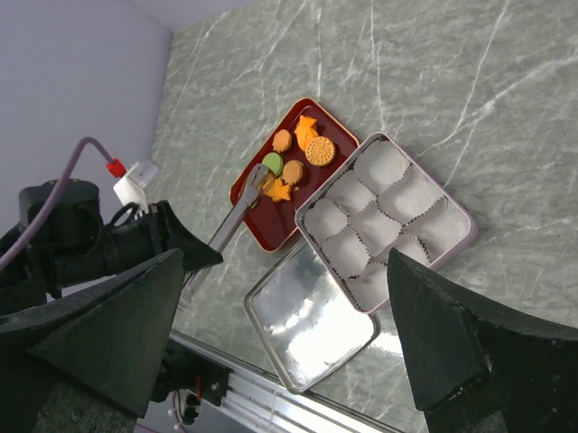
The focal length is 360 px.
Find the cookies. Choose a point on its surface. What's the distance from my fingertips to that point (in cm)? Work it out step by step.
Where the fingertips would meet: pixel (282, 258), depth ≈ 14.9 cm
Cookies: pixel (293, 170), depth ≈ 59.0 cm
Ahead = object depth - fingertip depth = 59.0 - 14.9 = 44.1 cm
Right of the fingertips ≈ 0.2 cm
Down from the fingertips ≈ -9.1 cm
Total distance = √(ahead² + right² + down²) = √(44.1² + 0.2² + (-9.1)²) = 45.0 cm
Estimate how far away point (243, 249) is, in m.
0.656
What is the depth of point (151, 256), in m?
0.441
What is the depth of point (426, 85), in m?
0.504
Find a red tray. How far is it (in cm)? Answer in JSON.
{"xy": [266, 226], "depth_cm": 62.8}
